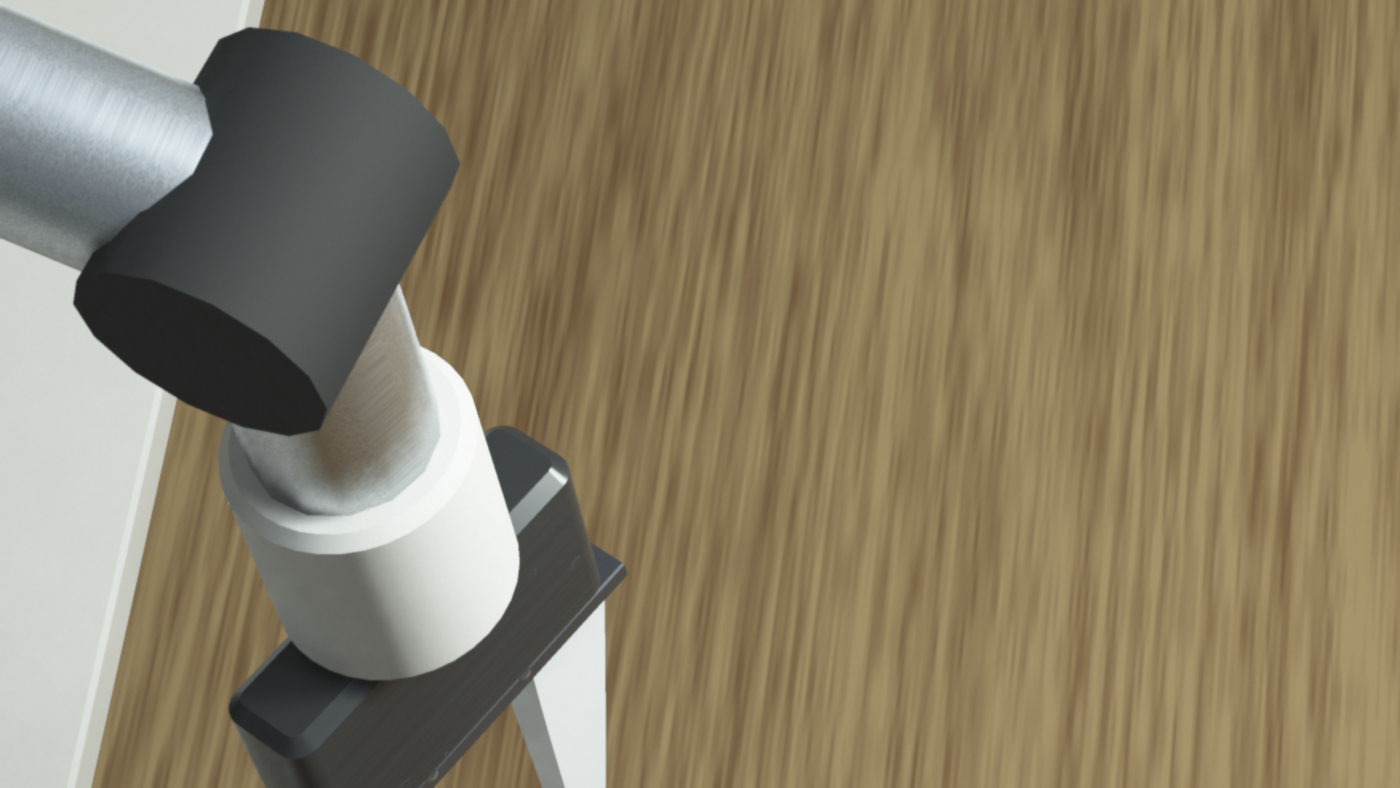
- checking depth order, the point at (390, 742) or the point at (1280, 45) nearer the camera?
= point at (390, 742)
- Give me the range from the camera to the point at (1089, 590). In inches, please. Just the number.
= 68.1
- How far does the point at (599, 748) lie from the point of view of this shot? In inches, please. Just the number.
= 34.0
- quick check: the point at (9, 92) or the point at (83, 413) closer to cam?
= point at (9, 92)
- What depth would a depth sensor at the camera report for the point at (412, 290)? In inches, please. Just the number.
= 70.6
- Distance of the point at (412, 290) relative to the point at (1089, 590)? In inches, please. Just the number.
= 15.7
